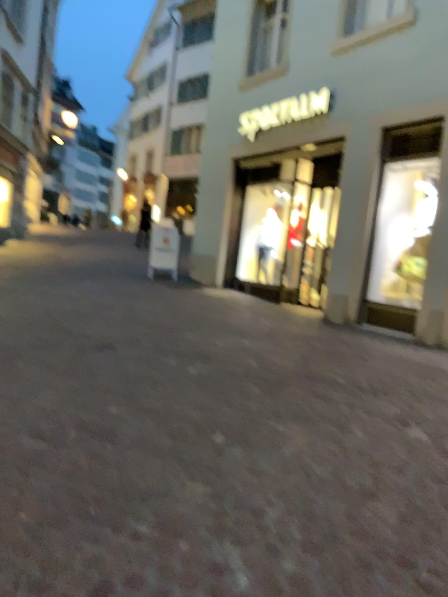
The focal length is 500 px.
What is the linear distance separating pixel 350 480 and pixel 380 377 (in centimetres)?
179

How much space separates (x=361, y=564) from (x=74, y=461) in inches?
57.8

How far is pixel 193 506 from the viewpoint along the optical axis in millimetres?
2211

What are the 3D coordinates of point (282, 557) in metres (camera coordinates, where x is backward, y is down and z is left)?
(-1.91, 1.01, -0.23)

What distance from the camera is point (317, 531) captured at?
2.07m

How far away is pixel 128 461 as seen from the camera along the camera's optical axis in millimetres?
2602

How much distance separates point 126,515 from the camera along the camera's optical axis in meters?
2.13

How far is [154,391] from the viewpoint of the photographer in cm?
360

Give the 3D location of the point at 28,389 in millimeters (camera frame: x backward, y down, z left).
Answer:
(-3574, 697, 1395)

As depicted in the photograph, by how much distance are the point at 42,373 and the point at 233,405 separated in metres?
1.58

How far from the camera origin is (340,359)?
182 inches

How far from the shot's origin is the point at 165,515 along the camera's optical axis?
2.13 m

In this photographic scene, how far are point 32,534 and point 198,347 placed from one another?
2798 millimetres

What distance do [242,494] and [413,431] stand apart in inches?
52.4

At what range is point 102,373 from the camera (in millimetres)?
3938

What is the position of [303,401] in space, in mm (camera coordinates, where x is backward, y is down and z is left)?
(-3531, 771, -566)

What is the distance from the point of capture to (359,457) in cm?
274
